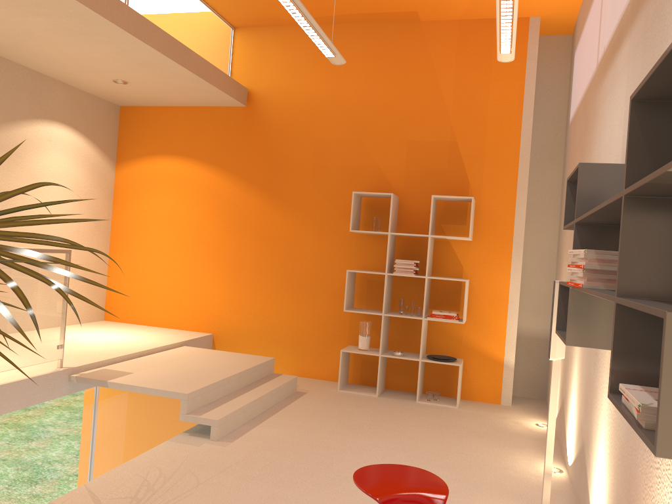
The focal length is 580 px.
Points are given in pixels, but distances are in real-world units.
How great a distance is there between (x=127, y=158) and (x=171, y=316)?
1976 millimetres

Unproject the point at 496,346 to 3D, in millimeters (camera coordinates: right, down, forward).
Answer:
(1594, 936, 5782)

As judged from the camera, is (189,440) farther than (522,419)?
No

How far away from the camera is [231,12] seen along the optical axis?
244 inches

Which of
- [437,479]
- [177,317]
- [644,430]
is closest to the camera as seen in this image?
[644,430]

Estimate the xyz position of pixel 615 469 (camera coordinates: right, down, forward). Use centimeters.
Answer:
(122, 95, 255)

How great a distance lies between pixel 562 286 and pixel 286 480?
1944 mm

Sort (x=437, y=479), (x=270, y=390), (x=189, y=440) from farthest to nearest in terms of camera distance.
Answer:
(x=270, y=390)
(x=189, y=440)
(x=437, y=479)

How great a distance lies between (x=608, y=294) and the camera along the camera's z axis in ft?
5.32

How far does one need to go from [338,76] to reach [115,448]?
14.1 ft

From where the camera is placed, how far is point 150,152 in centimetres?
690

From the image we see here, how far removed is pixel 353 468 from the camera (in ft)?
12.3

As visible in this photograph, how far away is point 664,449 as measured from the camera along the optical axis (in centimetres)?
104

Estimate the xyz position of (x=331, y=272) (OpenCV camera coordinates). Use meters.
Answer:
(-0.05, 0.22, 6.27)

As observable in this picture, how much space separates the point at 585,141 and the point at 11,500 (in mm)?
4853

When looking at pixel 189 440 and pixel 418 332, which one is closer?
pixel 189 440

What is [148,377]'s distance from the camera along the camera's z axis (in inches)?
179

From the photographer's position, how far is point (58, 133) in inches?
240

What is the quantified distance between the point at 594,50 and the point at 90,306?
5.78m

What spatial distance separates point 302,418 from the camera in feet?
15.7

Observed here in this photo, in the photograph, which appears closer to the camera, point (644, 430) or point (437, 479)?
point (644, 430)

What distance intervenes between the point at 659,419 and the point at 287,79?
19.5ft

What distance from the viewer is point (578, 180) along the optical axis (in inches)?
98.5
